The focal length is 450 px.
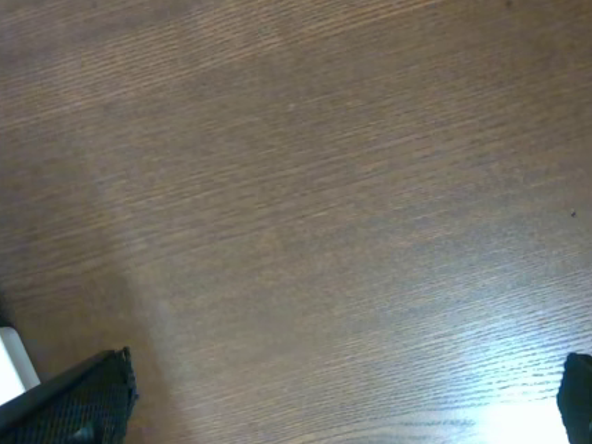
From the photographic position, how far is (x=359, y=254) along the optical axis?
289 mm

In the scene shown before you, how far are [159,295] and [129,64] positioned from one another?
147 mm

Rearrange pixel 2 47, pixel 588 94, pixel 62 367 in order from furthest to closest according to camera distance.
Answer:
pixel 62 367 → pixel 2 47 → pixel 588 94

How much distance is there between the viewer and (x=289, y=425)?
307 millimetres

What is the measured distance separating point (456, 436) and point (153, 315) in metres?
0.220

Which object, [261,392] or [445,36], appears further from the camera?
[261,392]

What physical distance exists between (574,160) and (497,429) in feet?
0.622

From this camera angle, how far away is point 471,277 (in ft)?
0.937

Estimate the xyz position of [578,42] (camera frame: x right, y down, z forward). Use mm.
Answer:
(179, -114, 262)

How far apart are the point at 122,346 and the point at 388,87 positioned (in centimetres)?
24.1

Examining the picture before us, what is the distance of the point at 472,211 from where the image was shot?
28.0 cm

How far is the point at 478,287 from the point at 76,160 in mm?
270

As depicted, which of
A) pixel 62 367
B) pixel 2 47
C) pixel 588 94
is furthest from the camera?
pixel 62 367

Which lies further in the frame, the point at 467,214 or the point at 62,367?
the point at 62,367

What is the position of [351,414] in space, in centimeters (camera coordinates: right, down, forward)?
(3.8, 13.0, 30.3)

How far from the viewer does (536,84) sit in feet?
0.877

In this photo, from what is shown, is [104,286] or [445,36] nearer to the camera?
[445,36]

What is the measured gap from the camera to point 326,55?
275 mm

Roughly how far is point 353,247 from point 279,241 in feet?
0.158

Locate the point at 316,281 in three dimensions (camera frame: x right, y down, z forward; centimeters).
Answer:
(1.4, 3.9, 29.4)

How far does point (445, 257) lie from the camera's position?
0.285 meters

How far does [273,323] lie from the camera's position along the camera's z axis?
11.77 inches

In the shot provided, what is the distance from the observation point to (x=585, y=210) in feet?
0.900
